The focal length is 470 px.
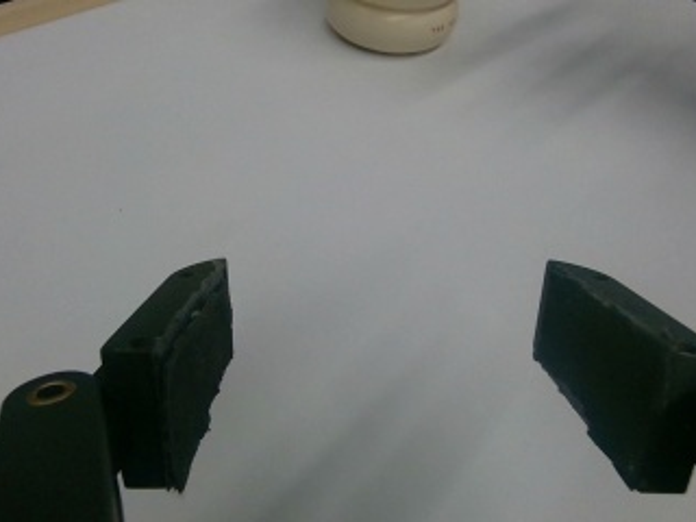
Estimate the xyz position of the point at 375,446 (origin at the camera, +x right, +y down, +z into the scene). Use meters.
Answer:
(0.010, 0.070, 0.179)

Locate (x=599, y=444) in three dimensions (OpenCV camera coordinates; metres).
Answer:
(0.043, 0.031, 0.081)

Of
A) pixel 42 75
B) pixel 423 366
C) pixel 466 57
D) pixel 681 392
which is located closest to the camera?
pixel 681 392

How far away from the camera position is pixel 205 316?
8.5 cm

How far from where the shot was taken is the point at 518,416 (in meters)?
0.191

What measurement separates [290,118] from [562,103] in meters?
0.192

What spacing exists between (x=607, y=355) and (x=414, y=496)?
115 mm

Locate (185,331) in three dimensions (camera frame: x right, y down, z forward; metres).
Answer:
(-0.027, 0.012, 0.077)

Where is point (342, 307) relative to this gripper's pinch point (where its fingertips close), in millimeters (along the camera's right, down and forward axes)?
(-11, 14, 102)

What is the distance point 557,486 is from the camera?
17.6 centimetres

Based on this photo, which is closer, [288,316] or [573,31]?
[288,316]

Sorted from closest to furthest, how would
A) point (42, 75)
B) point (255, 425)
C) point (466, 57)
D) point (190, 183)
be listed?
1. point (255, 425)
2. point (190, 183)
3. point (42, 75)
4. point (466, 57)

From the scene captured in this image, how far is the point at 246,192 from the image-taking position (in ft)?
0.831

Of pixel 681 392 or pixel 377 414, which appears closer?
pixel 681 392

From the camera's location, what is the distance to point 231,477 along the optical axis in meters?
0.167

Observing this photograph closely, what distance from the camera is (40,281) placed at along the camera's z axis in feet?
0.683

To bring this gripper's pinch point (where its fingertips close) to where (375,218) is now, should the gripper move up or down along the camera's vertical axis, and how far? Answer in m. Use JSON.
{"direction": "up", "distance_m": 0.030}

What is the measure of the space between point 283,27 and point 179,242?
219 mm

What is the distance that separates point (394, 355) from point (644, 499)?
0.350ft

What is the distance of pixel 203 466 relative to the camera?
0.169 metres

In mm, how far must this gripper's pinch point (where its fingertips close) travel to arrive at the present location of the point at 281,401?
94

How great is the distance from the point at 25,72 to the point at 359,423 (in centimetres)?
30.5

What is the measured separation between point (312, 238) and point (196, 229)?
0.058 metres

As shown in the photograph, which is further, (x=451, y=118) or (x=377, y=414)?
(x=451, y=118)

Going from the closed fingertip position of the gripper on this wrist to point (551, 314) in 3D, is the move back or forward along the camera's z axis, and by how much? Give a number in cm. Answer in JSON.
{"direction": "back", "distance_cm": 1.9}

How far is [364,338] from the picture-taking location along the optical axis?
207mm

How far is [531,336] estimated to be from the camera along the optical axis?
215 millimetres
